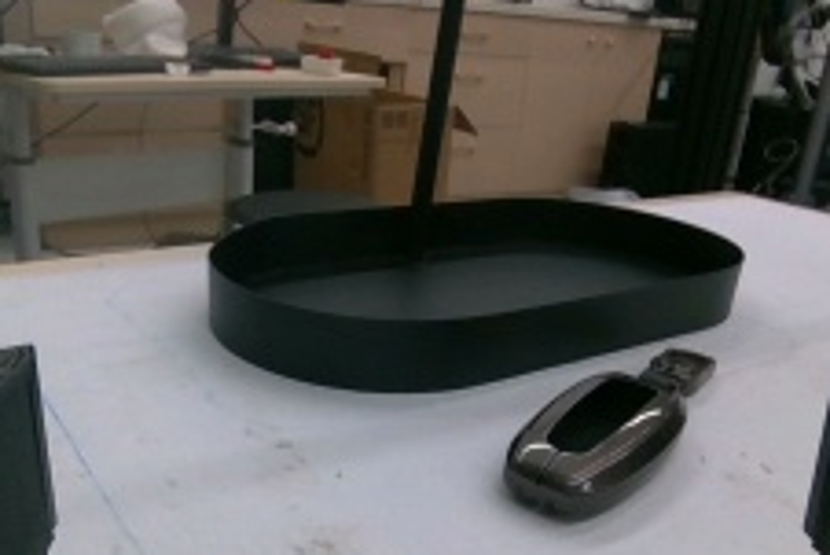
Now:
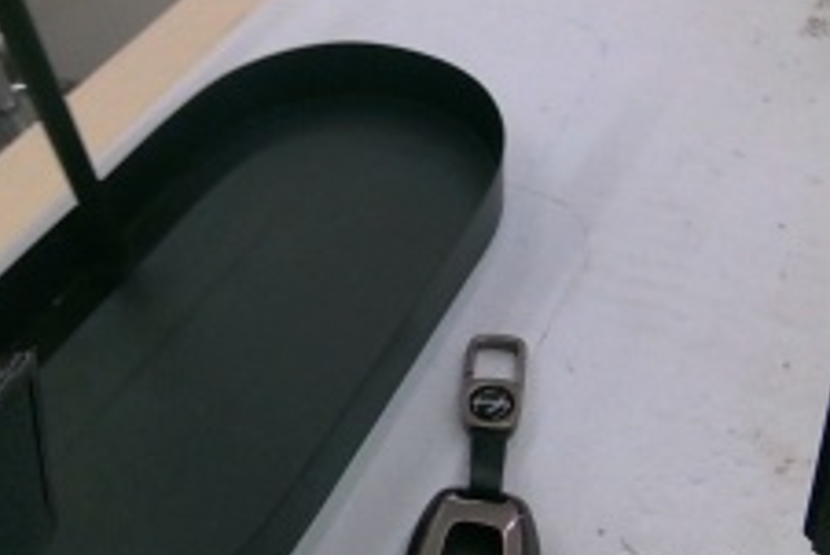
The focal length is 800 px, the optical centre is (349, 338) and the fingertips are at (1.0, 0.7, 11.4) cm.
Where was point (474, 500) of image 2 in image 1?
[638, 385]
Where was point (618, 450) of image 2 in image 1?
[778, 429]
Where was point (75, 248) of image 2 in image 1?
[392, 235]
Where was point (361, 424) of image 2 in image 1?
[559, 355]
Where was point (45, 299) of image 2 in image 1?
[357, 254]
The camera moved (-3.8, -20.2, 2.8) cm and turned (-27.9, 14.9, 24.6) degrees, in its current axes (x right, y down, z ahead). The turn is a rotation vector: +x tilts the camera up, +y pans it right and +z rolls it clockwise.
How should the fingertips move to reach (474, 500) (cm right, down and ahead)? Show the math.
Match in image 1: (638, 385)
Lens distortion: small
With the camera's turn undone = (638, 385) rotated by (27.9, -14.9, -24.6) degrees = (347, -101)
Shift in y = -101 - 500 = -601 px
Pixels from centre = -101 - 338 = -439 px
Depth = (focal length * move down - pixels from centre * move ahead) / shift = (800 * (-20.2) - (-439) * 2.8) / (-601) = (-16160 - (-1229.2)) / (-601) = -14930.8 / (-601) = 24.8 cm
Right of the camera = (x - centre x) * depth / focal length = (474 - 349) * 24.8 / 800 = 3.9 cm
Down from the camera = (y - centre y) * depth / focal length = (500 - 338) * 24.8 / 800 = 5.0 cm
Offset = (right, down, depth) - fingertips = (3.9, 5.0, 24.8) - (1.0, 0.7, 11.4) = (2.9, 4.3, 13.4) cm
Would closing now pinch that exact spot? no
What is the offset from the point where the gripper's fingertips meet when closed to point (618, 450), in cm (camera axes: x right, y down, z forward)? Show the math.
Match in image 1: (778, 429)
Lens distortion: small
With the camera's turn undone = (778, 429) rotated by (27.9, -14.9, -24.6) degrees = (487, -107)
Shift in y = -107 - 450 = -557 px
Pixels from centre = -107 - 338 = -445 px
Depth = (focal length * move down - pixels from centre * move ahead) / shift = (800 * (-20.2) - (-445) * 2.8) / (-557) = (-16160 - (-1246)) / (-557) = -14914 / (-557) = 26.8 cm
Right of the camera = (x - centre x) * depth / focal length = (618 - 349) * 26.8 / 800 = 9.0 cm
Down from the camera = (y - centre y) * depth / focal length = (450 - 338) * 26.8 / 800 = 3.8 cm
Offset = (right, down, depth) - fingertips = (9.0, 3.8, 26.8) - (1.0, 0.7, 11.4) = (8.0, 3.1, 15.4) cm
Would closing now pinch that exact spot? no
